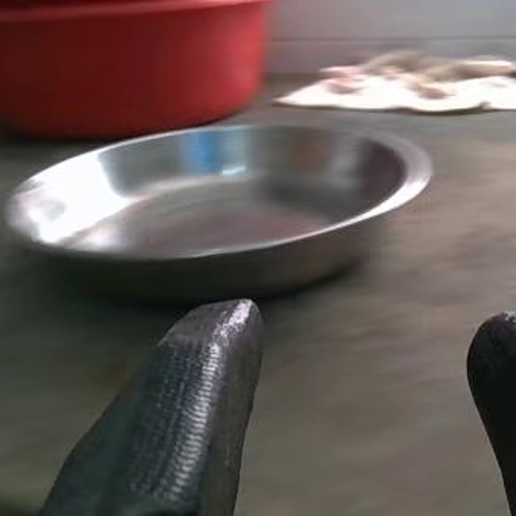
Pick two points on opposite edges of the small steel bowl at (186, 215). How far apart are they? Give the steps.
Real span ≈ 14.7 cm
Edge pixels: (12, 231), (415, 195)
Span in pixels = √((415 - 12)² + (231 - 195)²) = 405 px
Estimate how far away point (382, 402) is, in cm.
17.1
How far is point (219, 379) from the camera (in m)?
0.073
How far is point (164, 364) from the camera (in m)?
0.074
